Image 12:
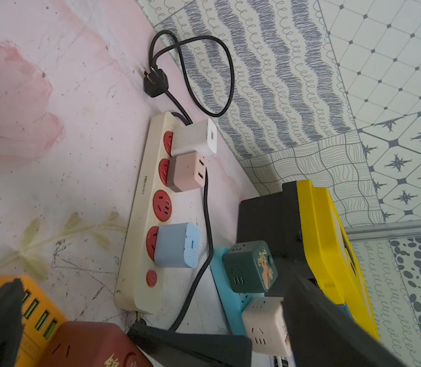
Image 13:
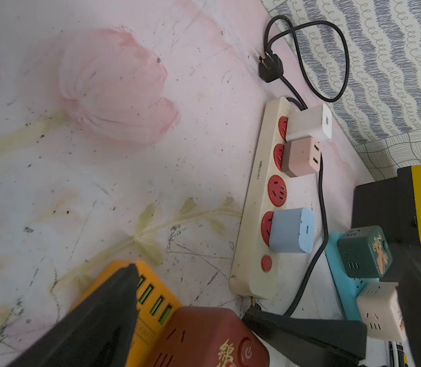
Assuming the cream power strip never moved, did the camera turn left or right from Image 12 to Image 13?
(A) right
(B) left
B
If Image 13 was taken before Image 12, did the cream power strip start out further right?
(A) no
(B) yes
B
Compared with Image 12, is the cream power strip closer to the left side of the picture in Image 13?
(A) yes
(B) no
B
